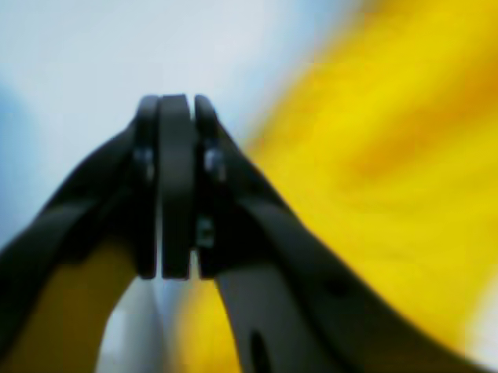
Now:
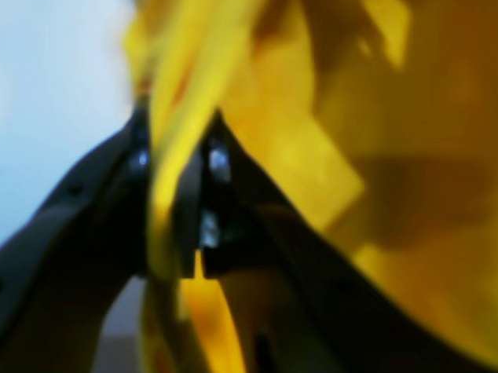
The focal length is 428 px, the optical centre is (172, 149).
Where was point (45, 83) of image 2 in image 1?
[297, 57]
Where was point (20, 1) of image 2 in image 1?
[291, 3]
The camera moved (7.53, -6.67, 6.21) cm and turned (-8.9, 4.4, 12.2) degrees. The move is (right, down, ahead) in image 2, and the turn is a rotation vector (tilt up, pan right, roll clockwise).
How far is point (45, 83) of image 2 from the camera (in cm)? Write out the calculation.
In image 1: (297, 57)
Lens distortion: small
With the camera's turn undone = (297, 57) rotated by (8.9, -4.4, -12.2) degrees = (238, -35)
Parallax in x = 238 − 45 = 193 px
Pixels from centre = 238 − 172 = 66 px
Depth = (focal length × move right − pixels from centre × move ahead) ÷ parallax = (428 × 7.53 − 66 × 6.21) ÷ 193 = (3222.84 − 409.86) ÷ 193 = 2812.98 ÷ 193 = 14.6 cm
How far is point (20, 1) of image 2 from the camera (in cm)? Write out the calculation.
In image 1: (291, 3)
Lens distortion: small
With the camera's turn undone = (291, 3) rotated by (8.9, -4.4, -12.2) degrees = (221, -93)
Parallax in x = 221 − 20 = 201 px
Pixels from centre = 221 − 172 = 49 px
Depth = (focal length × move right − pixels from centre × move ahead) ÷ parallax = (428 × 7.53 − 49 × 6.21) ÷ 201 = (3222.84 − 304.29) ÷ 201 = 2918.55 ÷ 201 = 14.5 cm
